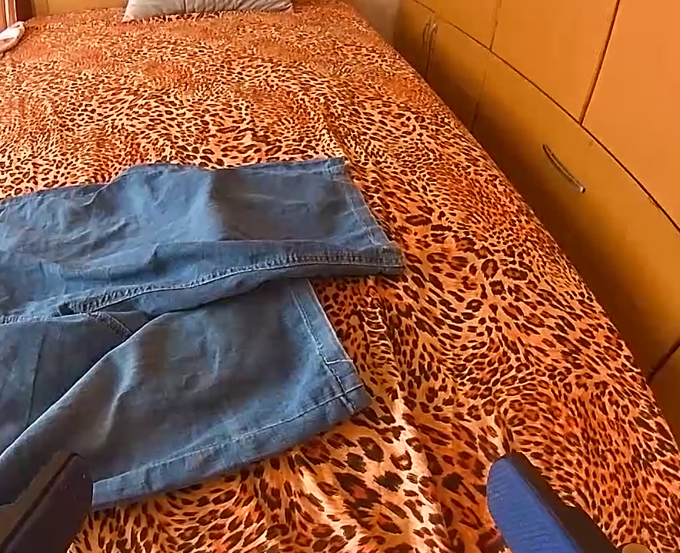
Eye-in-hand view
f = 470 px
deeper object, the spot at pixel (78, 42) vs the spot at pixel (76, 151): spot at pixel (78, 42)
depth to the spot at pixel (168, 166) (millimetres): 501
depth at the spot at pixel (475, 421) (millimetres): 340
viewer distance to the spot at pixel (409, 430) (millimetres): 315
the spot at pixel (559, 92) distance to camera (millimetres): 804
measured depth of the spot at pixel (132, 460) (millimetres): 270
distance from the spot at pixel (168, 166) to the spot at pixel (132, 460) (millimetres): 341
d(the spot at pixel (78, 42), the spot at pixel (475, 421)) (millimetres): 1229
